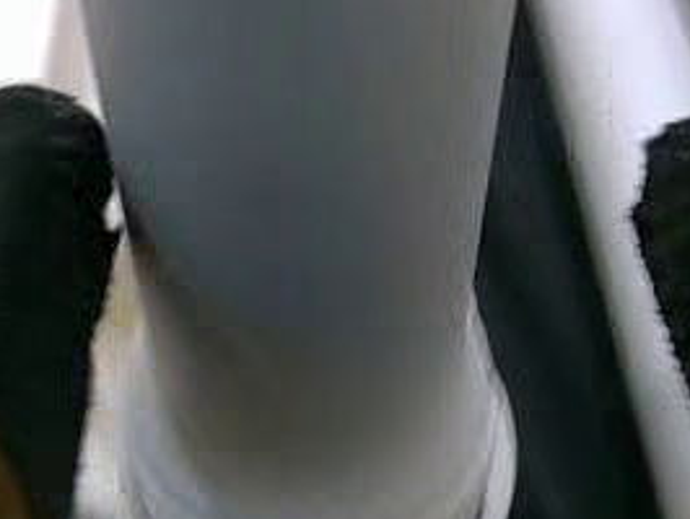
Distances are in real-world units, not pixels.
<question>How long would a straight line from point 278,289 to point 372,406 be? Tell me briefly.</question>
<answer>Looks like 2.1 cm.</answer>
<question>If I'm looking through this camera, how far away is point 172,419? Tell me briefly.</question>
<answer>The depth is 11.7 cm.</answer>
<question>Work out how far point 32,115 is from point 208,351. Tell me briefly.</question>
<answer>They're about 2.8 cm apart.</answer>
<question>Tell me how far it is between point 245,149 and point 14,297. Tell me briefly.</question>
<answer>Roughly 2.0 cm in a straight line.</answer>
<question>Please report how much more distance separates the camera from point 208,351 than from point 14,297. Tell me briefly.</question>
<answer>3.0 cm, approximately.</answer>
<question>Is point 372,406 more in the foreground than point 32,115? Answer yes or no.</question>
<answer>No</answer>
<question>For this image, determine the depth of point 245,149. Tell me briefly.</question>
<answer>8.0 cm, roughly.</answer>
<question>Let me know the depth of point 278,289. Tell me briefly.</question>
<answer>Point 278,289 sits about 9.1 cm away.</answer>
